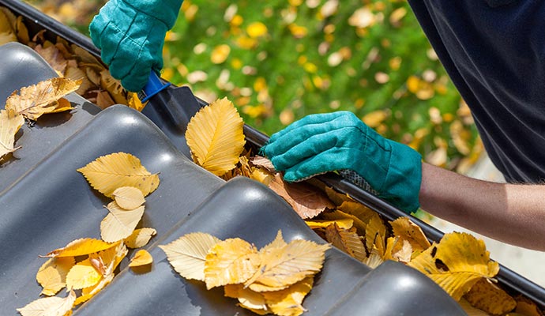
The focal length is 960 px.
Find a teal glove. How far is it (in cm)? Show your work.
Pixel: (348, 154)
Edge pixels: (272, 135), (421, 178)
Size in the image = sqrt((421 - 272)^2 + (178 - 135)^2) = 155 px
Physical size ≈ 20.7 cm
Distance = focal length * physical size / size in the image = 960 * 20.7 / 155 = 128.2 cm
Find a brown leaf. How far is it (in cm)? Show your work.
Pixel: (43, 98)
Edge pixels: (6, 108), (80, 83)
Size in the image = sqrt((80 - 6)^2 + (108 - 83)^2) = 78 px
Physical size ≈ 10.4 cm
Distance = focal length * physical size / size in the image = 960 * 10.4 / 78 = 128.0 cm
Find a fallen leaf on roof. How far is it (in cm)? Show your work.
Pixel: (119, 174)
Edge pixels: (77, 169), (158, 178)
Size in the image = sqrt((158 - 77)^2 + (178 - 169)^2) = 81 px
Physical size ≈ 9.9 cm
Distance = focal length * physical size / size in the image = 960 * 9.9 / 81 = 117.3 cm
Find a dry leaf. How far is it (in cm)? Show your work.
Pixel: (456, 263)
Edge pixels: (407, 264), (497, 263)
Size in the image = sqrt((497 - 407)^2 + (264 - 263)^2) = 90 px
Physical size ≈ 10.3 cm
Distance = focal length * physical size / size in the image = 960 * 10.3 / 90 = 109.9 cm
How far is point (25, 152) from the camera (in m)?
1.237
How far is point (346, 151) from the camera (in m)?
1.263
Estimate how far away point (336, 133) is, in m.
1.281
